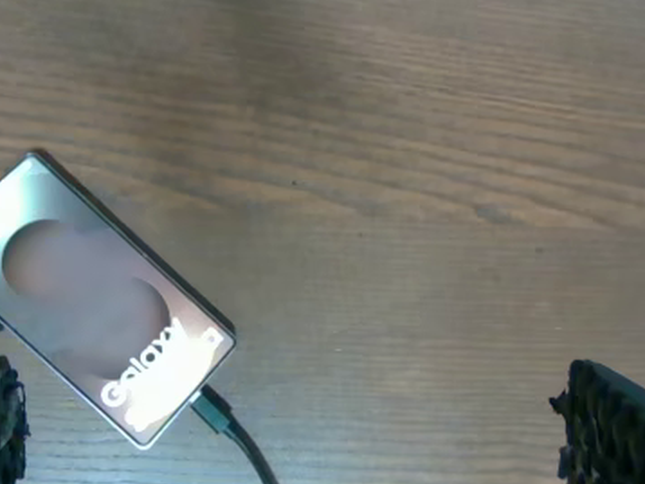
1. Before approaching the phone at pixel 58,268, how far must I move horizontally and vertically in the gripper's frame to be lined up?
Shift 5.6 inches to the left and 4.5 inches down.
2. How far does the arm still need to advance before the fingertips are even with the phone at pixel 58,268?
8.0 inches from the fingertips.
